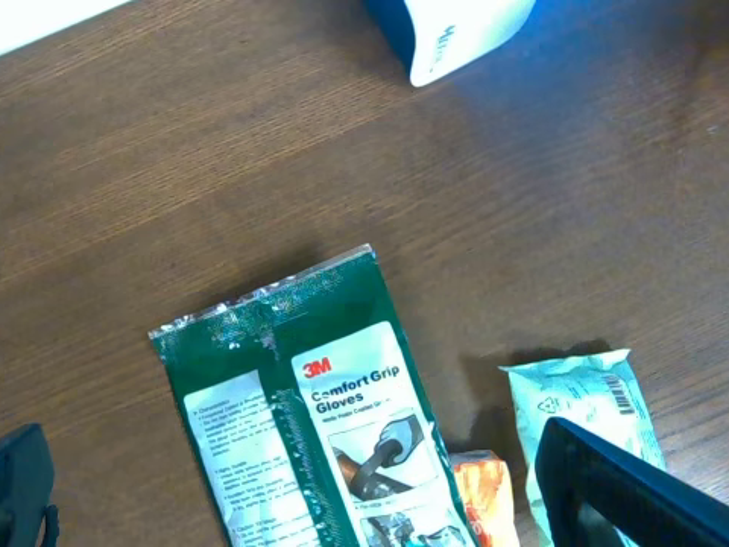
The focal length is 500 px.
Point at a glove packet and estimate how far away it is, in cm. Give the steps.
Pixel: (315, 438)
Opposite edges: (205, 475), (424, 393)
Apparent span = √((424 - 205)² + (475 - 393)²) = 234 px
Actual span ≈ 13.3 cm
Distance from the camera = focal length · actual span / apparent span = 500 · 13.3 / 234 = 28.4 cm
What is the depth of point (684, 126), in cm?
32.4
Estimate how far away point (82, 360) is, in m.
0.303
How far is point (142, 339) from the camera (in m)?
0.305
